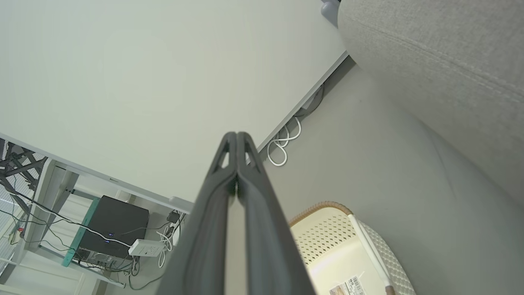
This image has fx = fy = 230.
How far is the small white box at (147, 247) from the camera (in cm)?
135.3
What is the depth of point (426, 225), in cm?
41.2
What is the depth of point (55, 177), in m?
0.953
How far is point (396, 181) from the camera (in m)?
0.495
